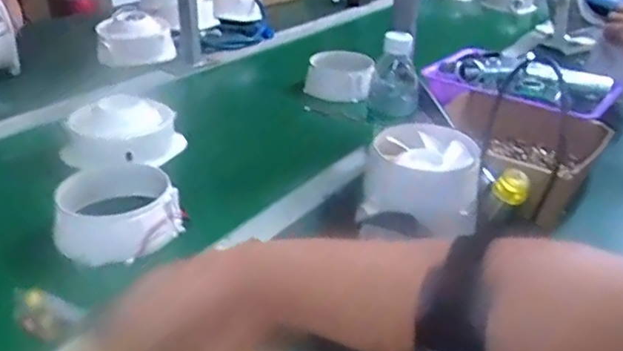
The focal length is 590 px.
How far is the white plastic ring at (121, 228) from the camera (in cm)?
61.1
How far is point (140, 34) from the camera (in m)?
1.057
